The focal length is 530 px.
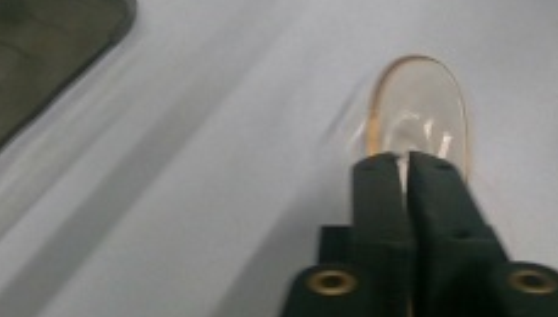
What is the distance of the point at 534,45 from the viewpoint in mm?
145

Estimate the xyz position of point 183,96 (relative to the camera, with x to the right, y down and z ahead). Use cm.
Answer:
(-2.3, -1.5, 13.4)

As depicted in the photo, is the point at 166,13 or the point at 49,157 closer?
the point at 49,157

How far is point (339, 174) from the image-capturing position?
0.12 meters

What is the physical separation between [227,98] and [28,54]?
43 millimetres

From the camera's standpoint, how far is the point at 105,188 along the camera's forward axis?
0.400 feet

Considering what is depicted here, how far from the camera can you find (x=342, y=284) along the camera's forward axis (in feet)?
0.21

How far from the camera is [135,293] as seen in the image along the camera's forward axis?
0.11 metres

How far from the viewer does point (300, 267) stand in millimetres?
113

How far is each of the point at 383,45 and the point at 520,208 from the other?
0.06 metres

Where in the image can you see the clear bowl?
(425, 110)

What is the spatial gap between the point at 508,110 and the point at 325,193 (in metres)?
0.06

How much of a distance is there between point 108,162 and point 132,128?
1.0cm

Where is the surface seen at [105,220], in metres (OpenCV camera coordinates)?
(-0.036, 0.013, 0.118)

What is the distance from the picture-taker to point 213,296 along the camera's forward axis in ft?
0.36

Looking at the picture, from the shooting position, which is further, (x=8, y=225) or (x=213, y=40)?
(x=213, y=40)

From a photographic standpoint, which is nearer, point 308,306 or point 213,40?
point 308,306

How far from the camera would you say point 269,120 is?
131mm
